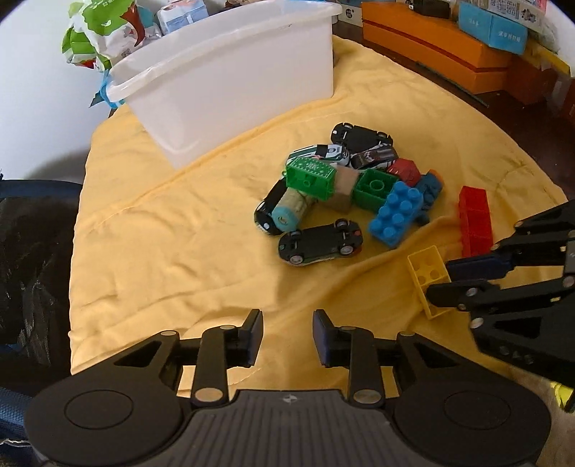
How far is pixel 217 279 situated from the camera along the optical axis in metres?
0.217

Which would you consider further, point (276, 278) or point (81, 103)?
point (81, 103)

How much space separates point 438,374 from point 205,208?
0.244 metres

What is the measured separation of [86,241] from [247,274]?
22.9 centimetres

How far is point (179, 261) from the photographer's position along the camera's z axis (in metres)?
0.231

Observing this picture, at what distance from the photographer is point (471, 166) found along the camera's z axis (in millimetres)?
225

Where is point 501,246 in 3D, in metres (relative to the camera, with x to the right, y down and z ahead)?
(0.137, -0.006, 0.133)

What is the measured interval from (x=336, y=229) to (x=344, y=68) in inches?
12.52

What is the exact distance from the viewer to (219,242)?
0.235 m

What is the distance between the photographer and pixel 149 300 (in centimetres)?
21.7

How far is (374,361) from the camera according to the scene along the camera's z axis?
0.251ft

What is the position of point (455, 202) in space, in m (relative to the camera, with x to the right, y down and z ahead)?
(0.154, -0.049, 0.210)

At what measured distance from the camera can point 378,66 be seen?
330 millimetres

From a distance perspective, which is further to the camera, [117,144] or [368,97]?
[117,144]

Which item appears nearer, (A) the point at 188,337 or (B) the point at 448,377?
(B) the point at 448,377

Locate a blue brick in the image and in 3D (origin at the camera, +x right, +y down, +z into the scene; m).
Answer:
(395, 212), at (0.081, -0.033, 0.191)

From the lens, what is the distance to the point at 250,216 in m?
0.241

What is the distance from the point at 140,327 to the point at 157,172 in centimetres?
19.4

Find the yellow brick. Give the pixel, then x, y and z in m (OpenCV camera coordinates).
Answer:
[428,265], at (0.103, 0.007, 0.178)

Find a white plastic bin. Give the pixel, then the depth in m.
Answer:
(234, 89), 0.239 m
